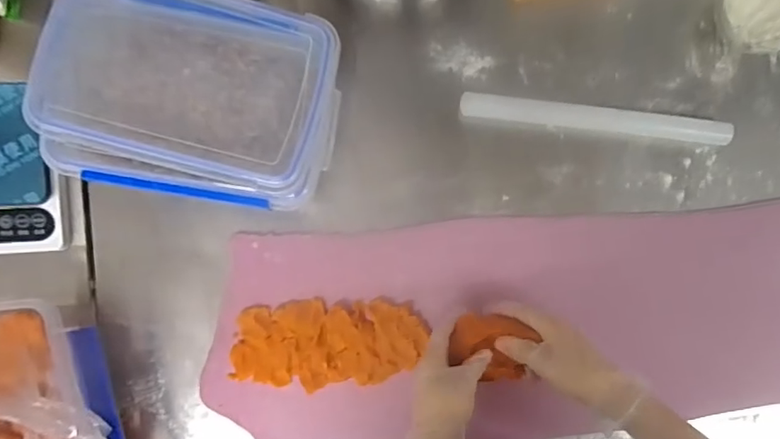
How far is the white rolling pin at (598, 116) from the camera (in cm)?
60.2
